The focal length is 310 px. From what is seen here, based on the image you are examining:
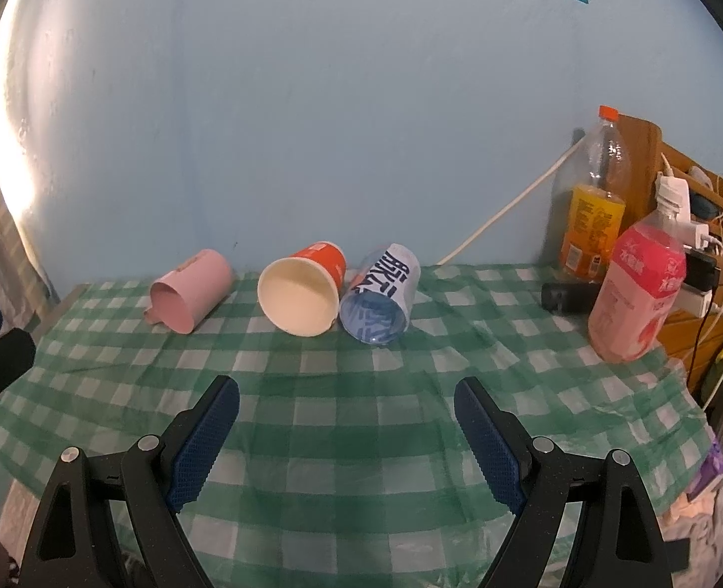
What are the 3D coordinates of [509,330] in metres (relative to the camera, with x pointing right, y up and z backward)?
(0.168, -0.040, -0.319)

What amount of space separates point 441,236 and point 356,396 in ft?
0.868

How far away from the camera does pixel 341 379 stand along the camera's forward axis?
0.897ft

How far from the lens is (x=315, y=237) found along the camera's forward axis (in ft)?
1.388

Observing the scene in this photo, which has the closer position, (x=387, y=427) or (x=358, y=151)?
(x=387, y=427)

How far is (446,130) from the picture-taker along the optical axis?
1.125ft

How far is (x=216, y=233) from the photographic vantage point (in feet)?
1.362

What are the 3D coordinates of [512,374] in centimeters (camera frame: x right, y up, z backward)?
(14.6, -7.7, -26.4)

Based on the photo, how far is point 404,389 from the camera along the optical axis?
0.262m

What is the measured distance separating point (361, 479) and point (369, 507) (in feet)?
0.076

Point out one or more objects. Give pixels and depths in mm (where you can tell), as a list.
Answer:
- orange paper cup [305, 288]: 319 mm
- green checked cloth [360, 425]: 232 mm
- white cable [505, 210]
- pink drink bottle [639, 295]
- pink mug [192, 298]: 305 mm
- dark cylinder [567, 298]: 326 mm

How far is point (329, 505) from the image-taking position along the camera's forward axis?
0.174 m

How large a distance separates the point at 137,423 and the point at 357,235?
0.355 m

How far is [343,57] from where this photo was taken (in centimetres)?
29.1

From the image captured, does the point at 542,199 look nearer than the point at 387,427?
No

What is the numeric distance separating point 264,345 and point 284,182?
212 mm

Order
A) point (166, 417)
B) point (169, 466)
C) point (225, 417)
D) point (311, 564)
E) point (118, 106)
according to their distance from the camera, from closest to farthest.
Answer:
point (169, 466) → point (225, 417) → point (311, 564) → point (166, 417) → point (118, 106)

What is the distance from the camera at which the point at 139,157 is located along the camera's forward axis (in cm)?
34.0
